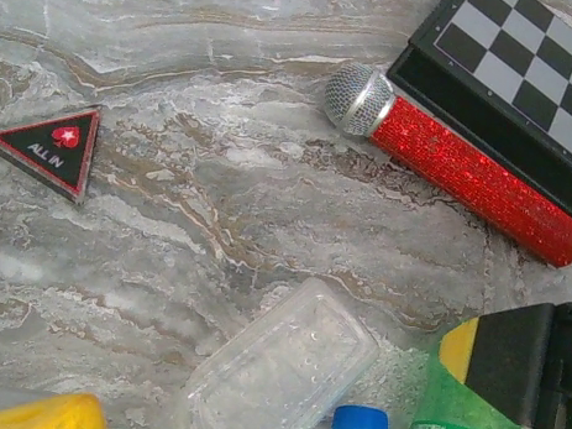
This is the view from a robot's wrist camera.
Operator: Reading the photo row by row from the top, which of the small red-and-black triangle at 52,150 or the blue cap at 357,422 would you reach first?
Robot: the small red-and-black triangle
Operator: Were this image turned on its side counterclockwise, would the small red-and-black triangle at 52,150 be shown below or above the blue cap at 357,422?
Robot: below
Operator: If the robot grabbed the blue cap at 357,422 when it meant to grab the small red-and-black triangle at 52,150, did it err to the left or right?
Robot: right
